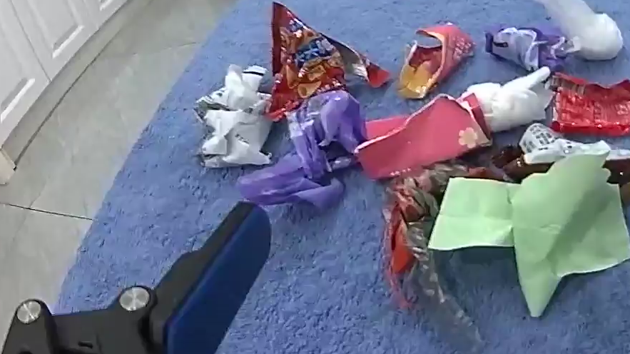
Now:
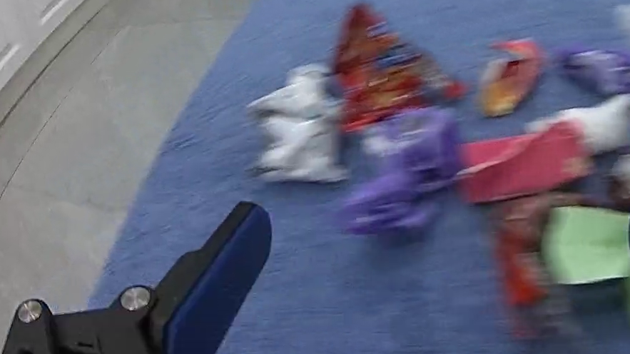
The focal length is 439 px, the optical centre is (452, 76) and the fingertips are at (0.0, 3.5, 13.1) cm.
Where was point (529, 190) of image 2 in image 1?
[423, 164]
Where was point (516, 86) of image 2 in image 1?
[434, 68]
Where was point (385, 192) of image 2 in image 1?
[288, 169]
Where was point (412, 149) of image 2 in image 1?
[310, 129]
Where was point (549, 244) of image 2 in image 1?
[439, 215]
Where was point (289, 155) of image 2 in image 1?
[220, 142]
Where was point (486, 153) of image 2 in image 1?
[383, 130]
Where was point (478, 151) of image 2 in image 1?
[375, 129]
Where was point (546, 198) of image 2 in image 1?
[435, 170]
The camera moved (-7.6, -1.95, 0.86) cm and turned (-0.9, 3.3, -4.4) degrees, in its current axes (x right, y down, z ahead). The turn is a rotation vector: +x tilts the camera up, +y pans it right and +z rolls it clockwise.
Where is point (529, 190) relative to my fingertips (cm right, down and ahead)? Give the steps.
Match in image 1: (423, 164)
Lens distortion: small
Corrected for the turn = (423, 164) rotated by (0.9, -3.3, 4.4) degrees = (391, 154)
Shift in x = 391 − 529 = -138 px
Pixels from centre = 391 − 452 = -61 px
Depth = (focal length × move right − pixels from centre × move ahead) / shift = (439 × (-7.6) − (-61) × 0.86) / (-138) = (-3336.4 − (-52.46)) / (-138) = -3283.94 / (-138) = 23.8 cm
Right of the camera ≈ 4.4 cm
Down from the camera ≈ 6.4 cm
From the fingertips = (right, down, depth) − fingertips = (4.4, 6.4, 23.8) − (0.0, 3.5, 13.1) = (4.4, 2.9, 10.7) cm
Between the fingers? no
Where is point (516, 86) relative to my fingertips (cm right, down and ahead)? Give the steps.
Match in image 1: (434, 68)
Lens distortion: small
Corrected for the turn = (434, 68) rotated by (0.9, -3.3, 4.4) degrees = (410, 59)
Shift in x = 410 − 516 = -106 px
Pixels from centre = 410 − 452 = -42 px
Depth = (focal length × move right − pixels from centre × move ahead) / shift = (439 × (-7.6) − (-42) × 0.86) / (-106) = (-3336.4 − (-36.12)) / (-106) = -3300.28 / (-106) = 31.1 cm
Right of the camera = (x − centre x) × depth / focal length = (516 − 452) × 31.1 / 439 = 4.5 cm
Down from the camera = (y − centre y) × depth / focal length = (86 − 76) × 31.1 / 439 = 0.7 cm
From the fingertips = (right, down, depth) − fingertips = (4.5, 0.7, 31.1) − (0.0, 3.5, 13.1) = (4.5, -2.8, 18.0) cm
Between the fingers? no
